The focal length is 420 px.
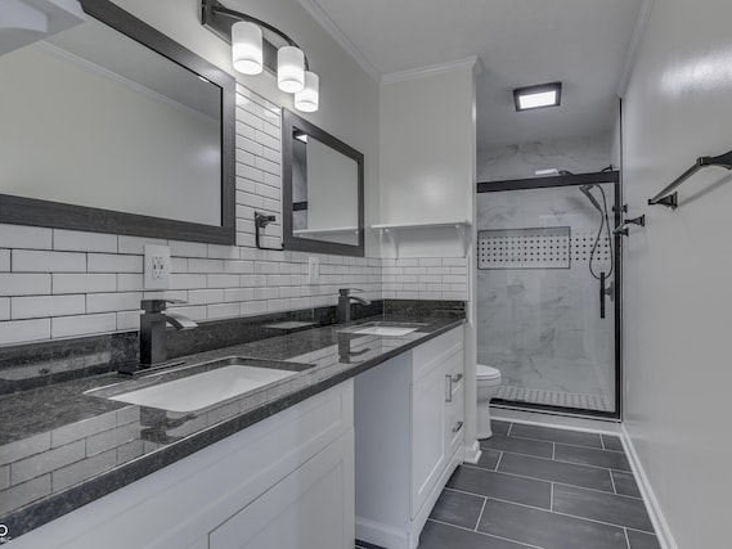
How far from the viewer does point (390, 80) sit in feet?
9.14

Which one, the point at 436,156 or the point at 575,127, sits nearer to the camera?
the point at 436,156

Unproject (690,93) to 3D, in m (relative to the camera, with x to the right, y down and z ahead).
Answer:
(1.06, -0.59, 1.32)

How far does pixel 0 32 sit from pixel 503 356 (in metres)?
3.84

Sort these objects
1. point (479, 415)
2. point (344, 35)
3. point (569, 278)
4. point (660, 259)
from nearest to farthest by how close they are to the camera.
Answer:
point (660, 259)
point (344, 35)
point (479, 415)
point (569, 278)

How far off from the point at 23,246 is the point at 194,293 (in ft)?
1.66

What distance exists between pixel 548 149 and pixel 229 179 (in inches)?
137

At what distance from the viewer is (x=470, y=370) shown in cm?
257

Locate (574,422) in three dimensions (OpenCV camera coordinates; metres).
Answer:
(1.55, 1.10, 3.04)

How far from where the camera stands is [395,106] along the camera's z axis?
279 centimetres

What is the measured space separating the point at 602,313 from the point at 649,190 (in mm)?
1675

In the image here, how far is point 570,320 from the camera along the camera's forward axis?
140 inches

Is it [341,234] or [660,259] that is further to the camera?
[341,234]

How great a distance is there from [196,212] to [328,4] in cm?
133

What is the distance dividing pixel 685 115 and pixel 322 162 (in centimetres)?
152

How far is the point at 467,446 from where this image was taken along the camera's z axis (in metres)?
2.50

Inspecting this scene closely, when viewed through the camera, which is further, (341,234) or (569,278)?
(569,278)

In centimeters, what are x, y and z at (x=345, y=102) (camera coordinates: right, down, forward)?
(-11, -99, 241)

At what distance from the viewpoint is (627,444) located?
8.53 ft

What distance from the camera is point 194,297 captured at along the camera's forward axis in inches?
56.9

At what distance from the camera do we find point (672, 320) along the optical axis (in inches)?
61.2

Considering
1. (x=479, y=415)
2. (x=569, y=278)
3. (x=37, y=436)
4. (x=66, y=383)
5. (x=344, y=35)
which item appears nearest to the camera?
(x=37, y=436)

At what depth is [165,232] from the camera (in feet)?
4.36
